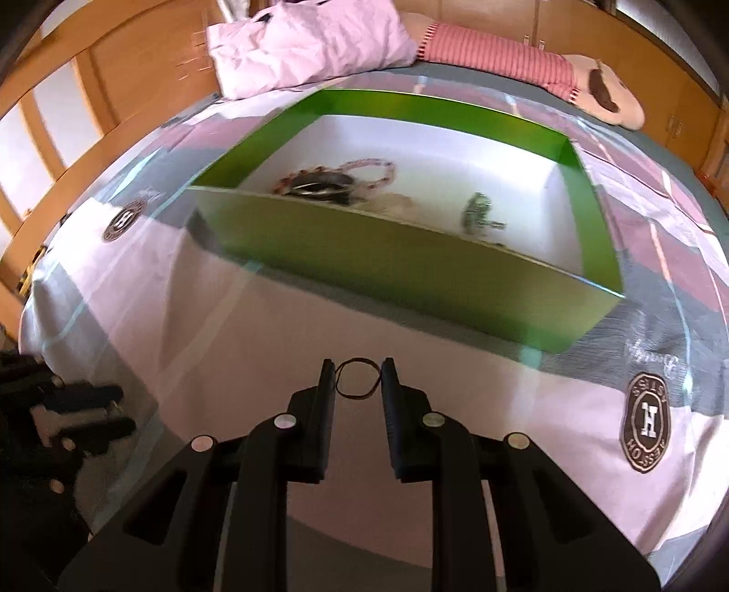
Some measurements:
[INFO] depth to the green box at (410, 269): 146 mm
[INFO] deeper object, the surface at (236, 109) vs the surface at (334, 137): the surface at (236, 109)
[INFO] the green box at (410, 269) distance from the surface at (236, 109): 565 mm
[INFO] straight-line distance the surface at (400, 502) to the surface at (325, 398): 83 mm
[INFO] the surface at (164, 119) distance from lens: 455 mm
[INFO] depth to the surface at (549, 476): 55 mm
